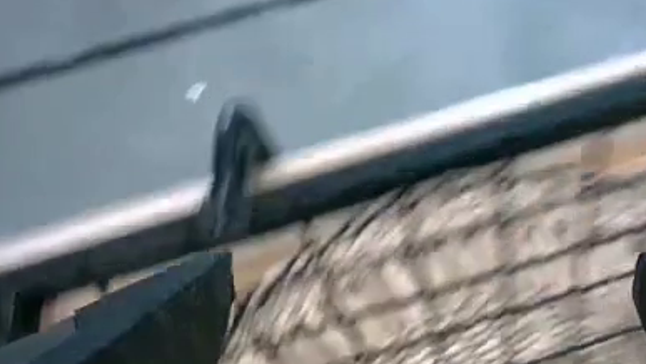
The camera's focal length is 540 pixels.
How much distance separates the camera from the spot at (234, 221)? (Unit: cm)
Relative to the camera, the spot at (234, 221) sits at a depth of 30.1 centimeters.

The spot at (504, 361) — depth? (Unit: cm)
In camera coordinates, the spot at (504, 361) has a depth of 23.0 centimeters.

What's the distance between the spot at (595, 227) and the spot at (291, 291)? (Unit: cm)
The vector from the spot at (595, 227) to the spot at (291, 291) has a length of 15.5 centimeters.

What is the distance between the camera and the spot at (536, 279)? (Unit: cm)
The distance from the camera to the spot at (536, 279) is 24.6 centimeters.

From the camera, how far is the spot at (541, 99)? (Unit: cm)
The distance from the camera to the spot at (541, 99) comes out to 29.4 centimeters.

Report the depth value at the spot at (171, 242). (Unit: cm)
The spot at (171, 242) is at a depth of 30.0 centimeters.

